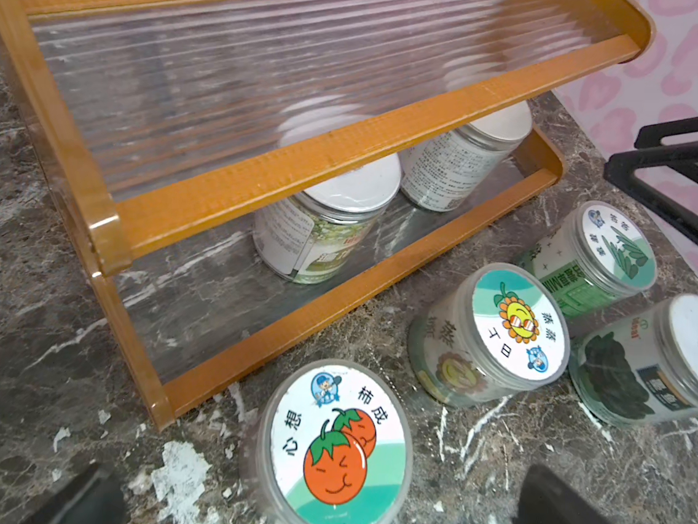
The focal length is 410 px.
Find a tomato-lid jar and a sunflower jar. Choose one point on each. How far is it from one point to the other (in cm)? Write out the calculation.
Tomato-lid jar: at (327, 448), depth ~ 21.2 cm
Sunflower jar: at (486, 342), depth ~ 27.2 cm
Offset in the image plane ~ 11.3 cm
Depth offset = 27.2 - 21.2 = 6.0 cm
Distance = sqrt(offset in the image plane**2 + depth offset**2) = sqrt(11.3**2 + 6.0**2) = 12.8 cm
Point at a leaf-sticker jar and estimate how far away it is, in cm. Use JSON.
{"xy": [593, 263], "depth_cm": 34.5}
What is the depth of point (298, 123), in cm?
20.9
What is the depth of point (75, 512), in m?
0.077
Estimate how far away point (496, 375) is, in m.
0.274
